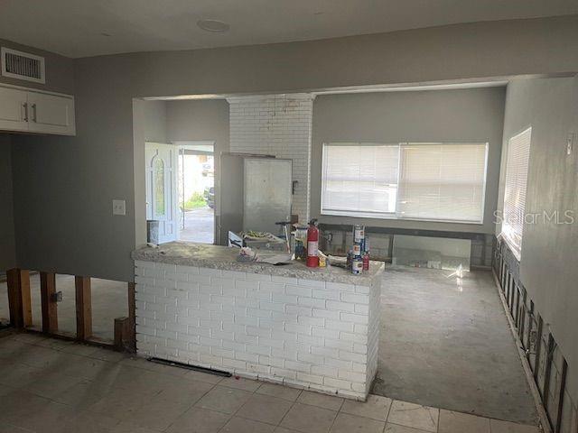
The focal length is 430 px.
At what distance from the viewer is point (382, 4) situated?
2.24 metres

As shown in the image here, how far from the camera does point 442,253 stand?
6.81m

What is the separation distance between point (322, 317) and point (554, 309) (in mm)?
1421

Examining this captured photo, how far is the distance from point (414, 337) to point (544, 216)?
1.62 m

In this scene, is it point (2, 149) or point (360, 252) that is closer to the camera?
point (360, 252)

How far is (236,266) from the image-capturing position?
3090 millimetres

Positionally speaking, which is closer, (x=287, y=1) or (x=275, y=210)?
(x=287, y=1)

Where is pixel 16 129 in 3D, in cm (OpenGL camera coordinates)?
(-200, 64, -314)

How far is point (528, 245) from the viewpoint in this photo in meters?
3.65

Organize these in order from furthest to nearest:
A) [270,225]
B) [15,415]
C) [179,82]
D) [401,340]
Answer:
[270,225]
[401,340]
[179,82]
[15,415]

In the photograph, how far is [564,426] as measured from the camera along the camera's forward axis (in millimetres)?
2303

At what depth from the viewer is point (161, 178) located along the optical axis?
7680 millimetres

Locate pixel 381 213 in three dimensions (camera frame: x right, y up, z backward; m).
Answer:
(1.55, 0.05, -7.18)

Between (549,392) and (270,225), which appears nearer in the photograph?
(549,392)

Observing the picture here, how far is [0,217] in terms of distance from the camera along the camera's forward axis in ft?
12.5

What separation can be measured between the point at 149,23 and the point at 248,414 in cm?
250

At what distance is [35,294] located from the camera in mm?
5160

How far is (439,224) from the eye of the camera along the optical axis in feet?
22.6

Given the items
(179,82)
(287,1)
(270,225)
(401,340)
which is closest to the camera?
(287,1)

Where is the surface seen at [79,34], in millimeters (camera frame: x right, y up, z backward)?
(-1406, 1224, -2883)

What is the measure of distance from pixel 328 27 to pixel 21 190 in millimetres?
3059

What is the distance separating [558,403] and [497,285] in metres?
3.56

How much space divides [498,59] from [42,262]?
3891 mm
